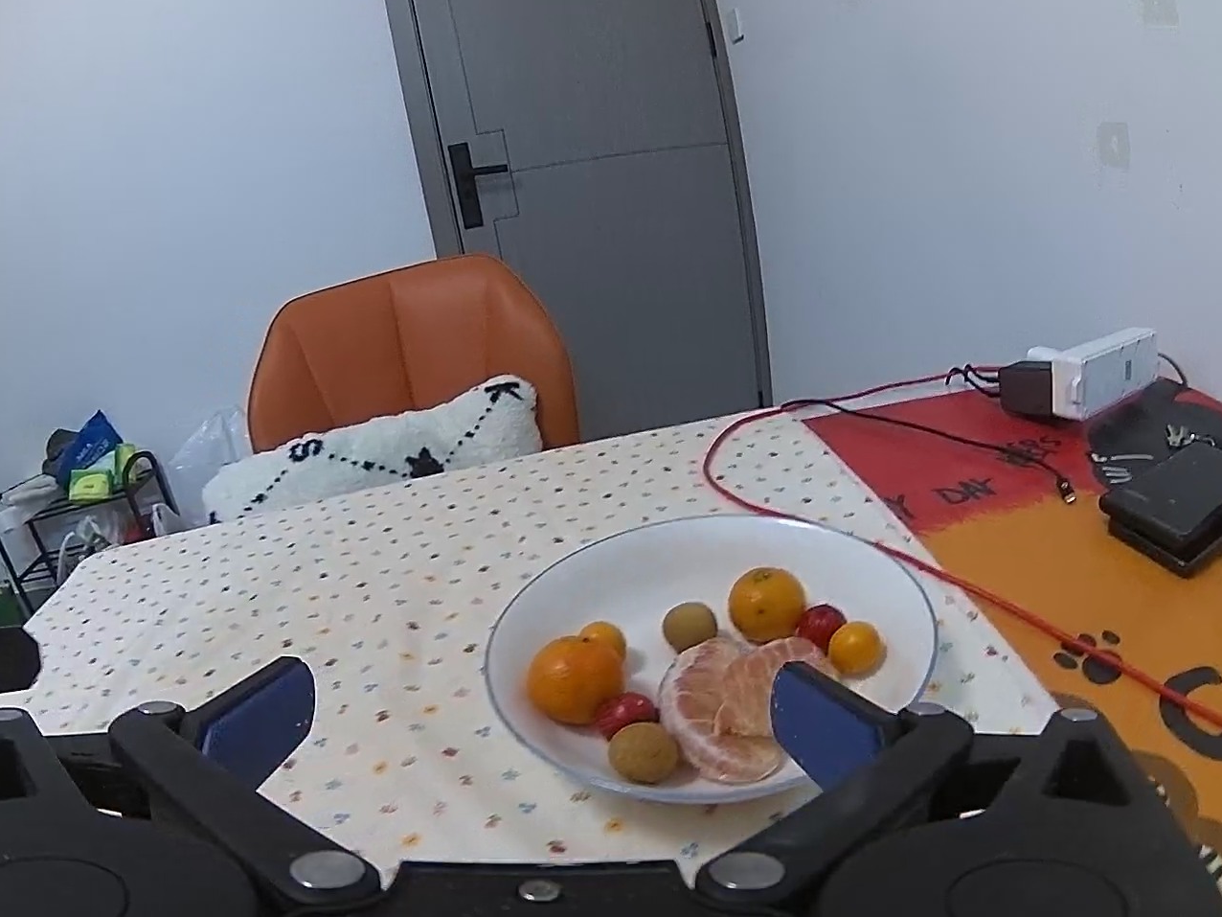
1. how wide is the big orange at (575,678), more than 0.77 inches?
Yep.
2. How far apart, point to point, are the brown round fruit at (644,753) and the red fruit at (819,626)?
Approximately 4.5 inches.
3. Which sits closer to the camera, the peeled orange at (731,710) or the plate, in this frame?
The peeled orange.
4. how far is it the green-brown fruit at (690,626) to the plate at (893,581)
Approximately 4.1 inches.
